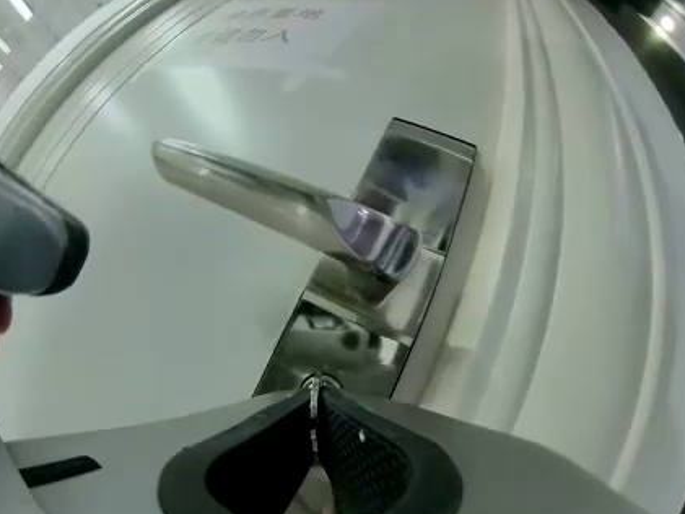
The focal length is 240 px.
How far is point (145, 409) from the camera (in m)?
0.142
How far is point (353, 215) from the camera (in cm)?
8.4
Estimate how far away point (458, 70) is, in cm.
18.8
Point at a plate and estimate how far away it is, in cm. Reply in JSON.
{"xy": [433, 169], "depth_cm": 15.5}
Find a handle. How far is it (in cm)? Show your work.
Pixel: (269, 200)
Edge pixels: (271, 229), (295, 179)
Span in pixels = √((295 − 271)² + (229 − 179)²) = 55 px
True span ≈ 2.2 cm
Distance from the camera = focal length × true span / span in pixels = 240 × 2.2 / 55 = 9.6 cm
